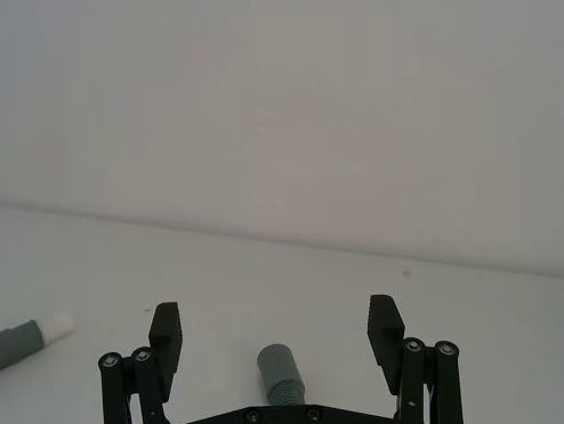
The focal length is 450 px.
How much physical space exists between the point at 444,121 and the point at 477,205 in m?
0.11

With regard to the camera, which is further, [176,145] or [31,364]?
[176,145]

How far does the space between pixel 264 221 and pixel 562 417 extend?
34.5 cm

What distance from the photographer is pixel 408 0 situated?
1.369ft

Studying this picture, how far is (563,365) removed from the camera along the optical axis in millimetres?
375

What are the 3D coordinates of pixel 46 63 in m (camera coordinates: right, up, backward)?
(-0.263, 0.166, -0.487)

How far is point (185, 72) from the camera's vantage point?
1.553ft

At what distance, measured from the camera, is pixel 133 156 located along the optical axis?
53.1 centimetres

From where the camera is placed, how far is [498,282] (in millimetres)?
483

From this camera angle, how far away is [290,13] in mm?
433

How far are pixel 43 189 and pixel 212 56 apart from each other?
0.962 ft

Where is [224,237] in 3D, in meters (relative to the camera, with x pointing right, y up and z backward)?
(-0.070, -0.030, -0.538)

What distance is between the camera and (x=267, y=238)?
0.56 m

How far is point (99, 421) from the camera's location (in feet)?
0.97

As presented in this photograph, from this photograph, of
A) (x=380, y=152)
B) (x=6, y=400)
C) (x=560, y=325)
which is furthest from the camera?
(x=380, y=152)

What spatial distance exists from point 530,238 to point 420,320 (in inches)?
7.79

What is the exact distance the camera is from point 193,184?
54.1cm

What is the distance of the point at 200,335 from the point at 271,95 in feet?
0.83

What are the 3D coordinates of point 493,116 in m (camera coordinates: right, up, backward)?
(0.211, 0.096, -0.460)

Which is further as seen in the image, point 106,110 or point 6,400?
point 106,110

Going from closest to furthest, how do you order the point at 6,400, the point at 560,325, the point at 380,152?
1. the point at 6,400
2. the point at 560,325
3. the point at 380,152

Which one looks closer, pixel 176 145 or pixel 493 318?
pixel 493 318

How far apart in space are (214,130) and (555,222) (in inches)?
15.40
